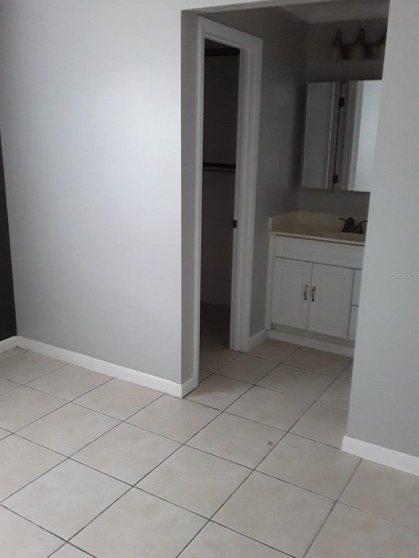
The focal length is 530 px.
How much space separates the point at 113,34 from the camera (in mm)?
2866

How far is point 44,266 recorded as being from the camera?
140 inches

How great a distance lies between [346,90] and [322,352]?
1.89 m

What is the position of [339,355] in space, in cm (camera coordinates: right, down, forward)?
(94, 55, 384)

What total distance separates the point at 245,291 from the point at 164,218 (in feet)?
3.36

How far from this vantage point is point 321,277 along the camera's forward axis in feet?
12.3

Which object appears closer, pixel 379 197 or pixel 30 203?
pixel 379 197

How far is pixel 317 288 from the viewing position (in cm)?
380

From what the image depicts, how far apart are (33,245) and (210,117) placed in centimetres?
187

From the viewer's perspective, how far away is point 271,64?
11.6 feet

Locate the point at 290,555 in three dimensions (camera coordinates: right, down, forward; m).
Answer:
(0.31, 1.05, 2.03)

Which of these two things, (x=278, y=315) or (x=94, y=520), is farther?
(x=278, y=315)

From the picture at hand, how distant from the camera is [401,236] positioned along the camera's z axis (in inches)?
90.8

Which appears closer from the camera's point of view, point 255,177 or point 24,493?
point 24,493

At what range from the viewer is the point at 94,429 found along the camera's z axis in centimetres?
284

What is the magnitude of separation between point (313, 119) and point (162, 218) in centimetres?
167

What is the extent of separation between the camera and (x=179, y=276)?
300cm

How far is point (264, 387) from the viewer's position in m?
3.33

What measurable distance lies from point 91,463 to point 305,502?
101 cm

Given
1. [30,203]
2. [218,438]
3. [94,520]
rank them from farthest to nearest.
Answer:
[30,203] → [218,438] → [94,520]

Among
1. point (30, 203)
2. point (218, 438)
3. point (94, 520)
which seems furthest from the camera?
point (30, 203)

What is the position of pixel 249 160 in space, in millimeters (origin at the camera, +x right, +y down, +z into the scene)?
(265, -779, 3489)

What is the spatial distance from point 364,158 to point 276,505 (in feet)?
8.27
